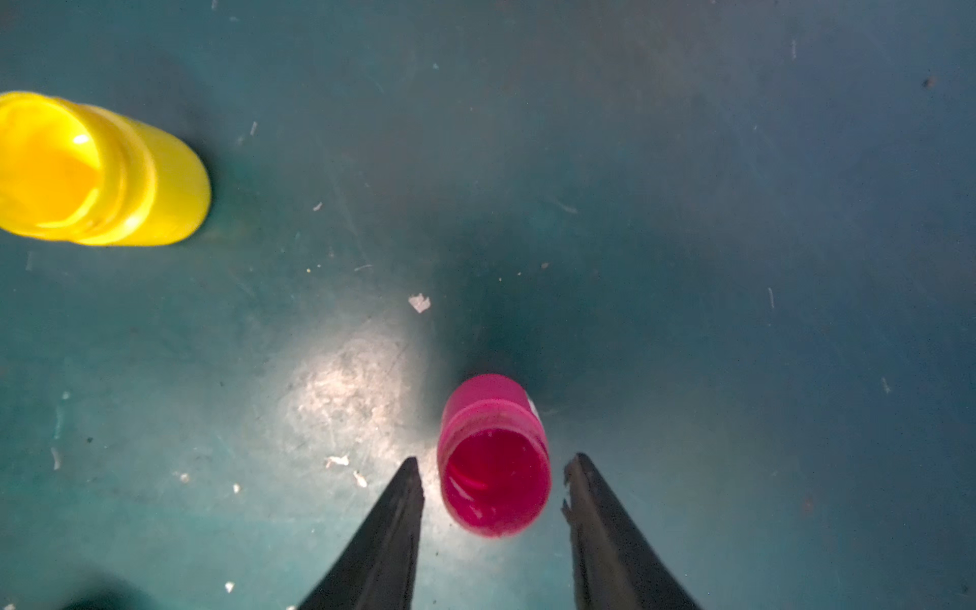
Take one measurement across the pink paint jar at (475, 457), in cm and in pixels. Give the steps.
Physical size ≈ 2.8 cm
Opposite edges: (437, 462), (547, 448)
Size in pixels = √((547 − 437)² + (462 − 448)²) = 111 px
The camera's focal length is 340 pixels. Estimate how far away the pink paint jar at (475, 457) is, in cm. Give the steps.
Distance = focal length × physical size ÷ size in pixels = 340 × 2.8 ÷ 111 = 8.6 cm
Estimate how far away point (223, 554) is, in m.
0.119
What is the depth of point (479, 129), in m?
0.114
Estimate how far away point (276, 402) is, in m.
0.116
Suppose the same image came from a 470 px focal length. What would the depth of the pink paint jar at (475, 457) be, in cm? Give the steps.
Distance = focal length × physical size ÷ size in pixels = 470 × 2.8 ÷ 111 = 11.9 cm
